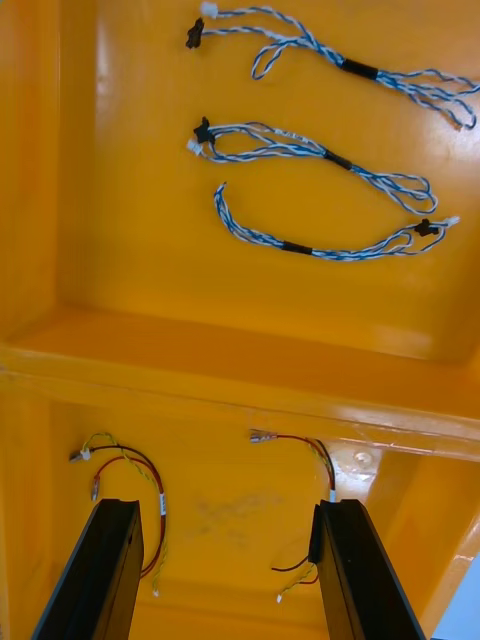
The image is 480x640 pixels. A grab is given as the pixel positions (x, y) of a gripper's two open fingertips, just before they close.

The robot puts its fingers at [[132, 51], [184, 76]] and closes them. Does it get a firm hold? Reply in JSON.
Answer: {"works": false, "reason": "misses"}

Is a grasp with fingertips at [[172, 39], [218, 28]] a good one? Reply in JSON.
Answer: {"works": true}

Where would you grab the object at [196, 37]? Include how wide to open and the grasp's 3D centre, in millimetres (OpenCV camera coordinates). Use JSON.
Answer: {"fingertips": [[173, 22], [218, 52]], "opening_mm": 28, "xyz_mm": [-19, -154, 213]}

